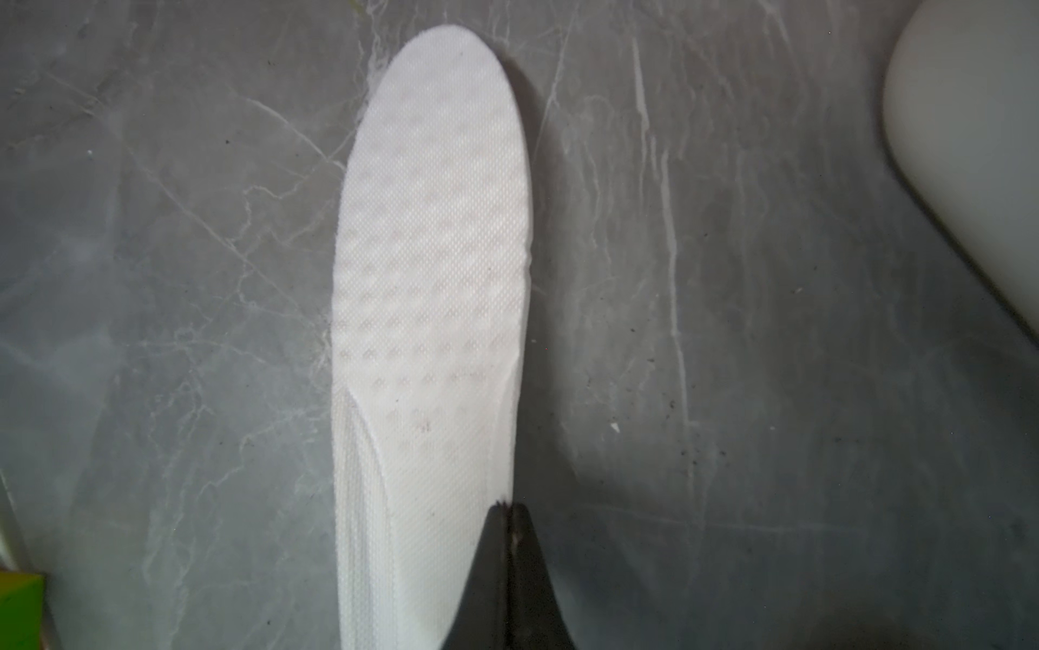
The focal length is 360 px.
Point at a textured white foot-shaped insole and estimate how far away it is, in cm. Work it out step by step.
Position in the image: (433, 253)
Edges: (332, 336), (523, 341)
Apparent span = sqrt((523 - 332)^2 + (341 - 336)^2) = 191 px
True span ≈ 6.5 cm
Depth = focal length * true span / apparent span = 360 * 6.5 / 191 = 12.3 cm
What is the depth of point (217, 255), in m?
0.137
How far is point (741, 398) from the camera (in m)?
0.115
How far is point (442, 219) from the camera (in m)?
0.119
